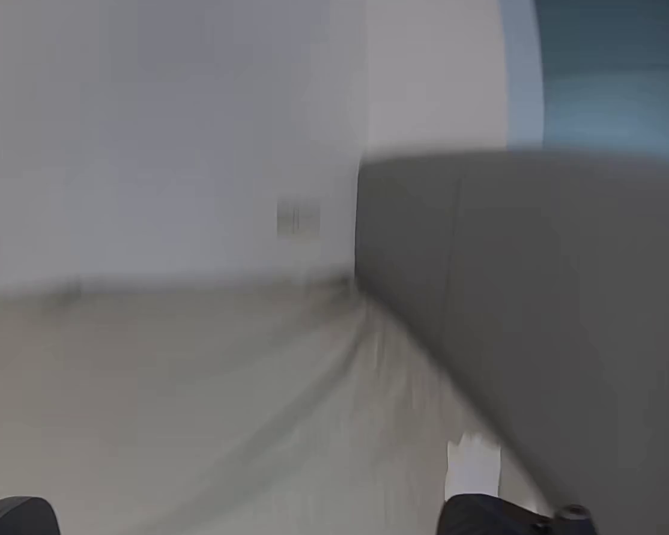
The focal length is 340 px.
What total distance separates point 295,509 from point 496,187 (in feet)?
2.077

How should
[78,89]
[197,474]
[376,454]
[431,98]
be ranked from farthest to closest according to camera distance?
[78,89]
[431,98]
[376,454]
[197,474]

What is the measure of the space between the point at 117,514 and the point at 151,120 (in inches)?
53.01

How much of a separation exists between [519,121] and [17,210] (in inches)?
71.82

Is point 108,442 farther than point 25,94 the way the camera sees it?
No

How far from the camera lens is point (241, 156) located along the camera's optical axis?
1299 mm

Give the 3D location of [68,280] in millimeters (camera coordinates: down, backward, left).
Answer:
(11, -1204, 1175)

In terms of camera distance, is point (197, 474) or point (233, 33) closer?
point (197, 474)

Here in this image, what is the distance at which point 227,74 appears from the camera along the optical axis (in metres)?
1.201

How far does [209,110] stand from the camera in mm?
1221

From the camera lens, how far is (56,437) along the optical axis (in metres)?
0.425

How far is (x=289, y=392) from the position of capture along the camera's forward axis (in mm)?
676

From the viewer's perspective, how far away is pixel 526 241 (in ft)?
1.722

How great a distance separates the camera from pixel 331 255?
148.9 centimetres

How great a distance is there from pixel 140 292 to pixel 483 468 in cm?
131.1

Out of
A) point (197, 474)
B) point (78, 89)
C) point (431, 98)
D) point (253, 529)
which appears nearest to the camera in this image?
point (253, 529)

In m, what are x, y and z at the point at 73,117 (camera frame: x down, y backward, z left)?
(-0.698, -1.061, 1.017)

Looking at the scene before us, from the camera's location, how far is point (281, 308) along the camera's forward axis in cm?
114.1

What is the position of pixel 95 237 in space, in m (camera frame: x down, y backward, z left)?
(-0.170, -1.206, 0.994)

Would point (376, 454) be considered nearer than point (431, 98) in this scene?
Yes

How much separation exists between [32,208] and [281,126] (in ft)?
3.755

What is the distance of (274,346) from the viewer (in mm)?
867

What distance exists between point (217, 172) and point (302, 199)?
35.9cm
